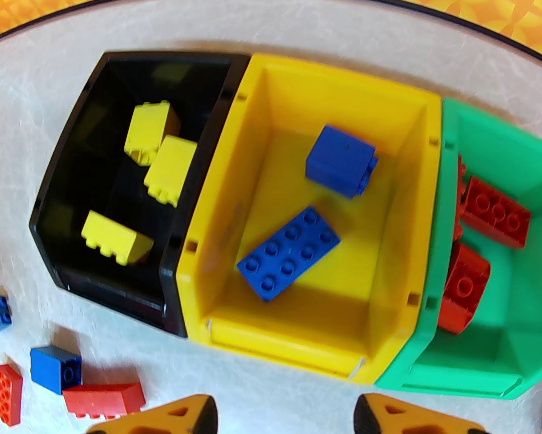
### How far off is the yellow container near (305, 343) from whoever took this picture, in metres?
Roughly 0.182 m from the viewpoint.

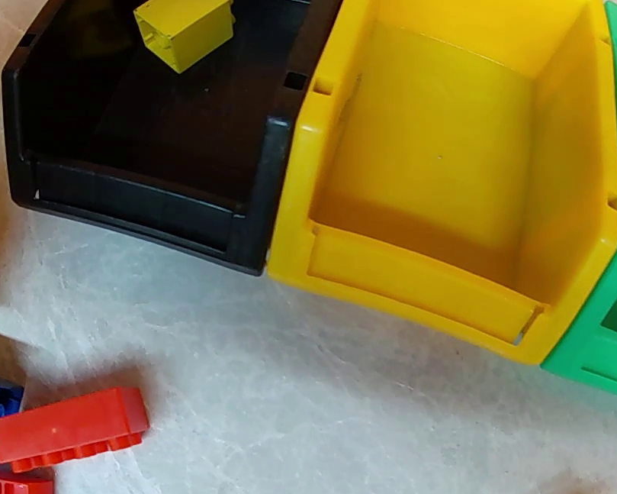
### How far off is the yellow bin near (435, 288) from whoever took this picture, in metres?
Roughly 0.188 m from the viewpoint.

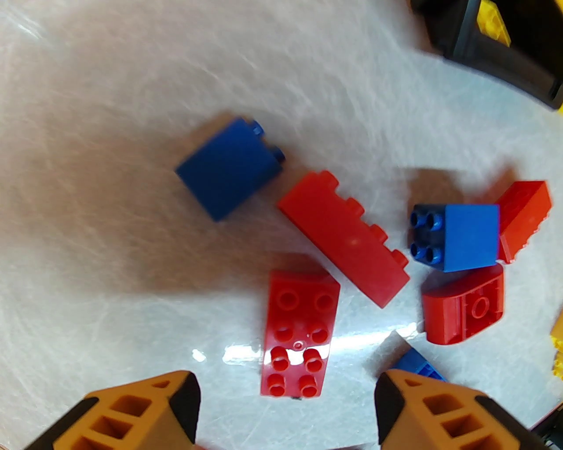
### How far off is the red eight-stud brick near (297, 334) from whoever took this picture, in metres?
Roughly 0.132 m from the viewpoint.

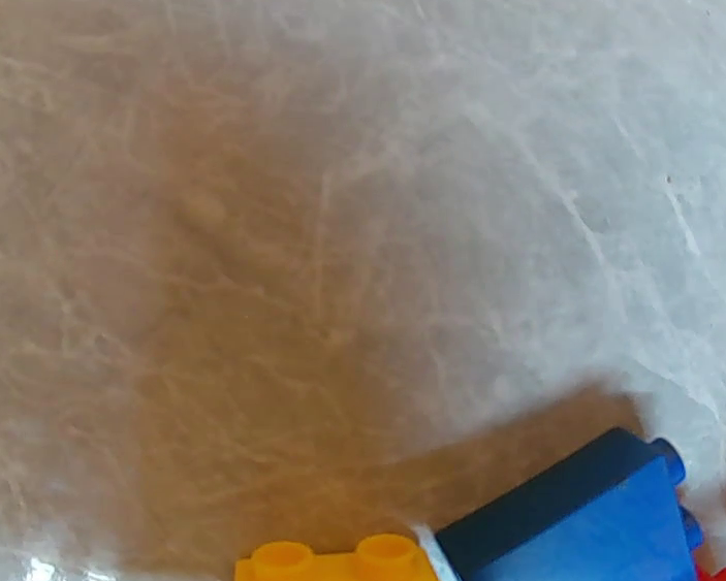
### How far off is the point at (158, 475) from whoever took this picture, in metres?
Roughly 0.103 m from the viewpoint.

